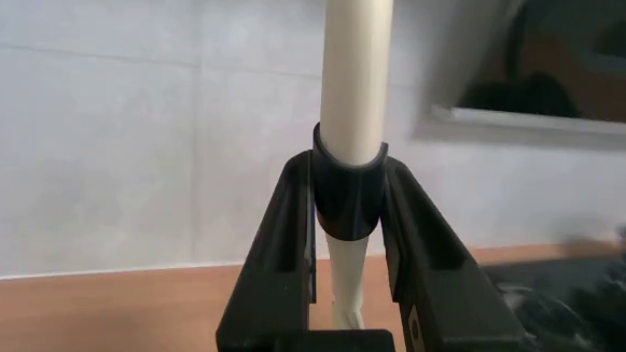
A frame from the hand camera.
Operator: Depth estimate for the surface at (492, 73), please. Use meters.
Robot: It's roughly 0.65 meters from the lens.
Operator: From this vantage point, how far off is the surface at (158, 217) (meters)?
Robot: That's 0.68 meters.
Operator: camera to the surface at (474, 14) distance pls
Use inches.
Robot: That's 25 inches.
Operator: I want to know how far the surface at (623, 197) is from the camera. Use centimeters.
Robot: Somewhere near 106 centimeters.
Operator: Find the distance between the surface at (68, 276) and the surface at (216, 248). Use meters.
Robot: About 0.26 meters.
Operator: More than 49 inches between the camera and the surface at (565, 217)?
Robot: no
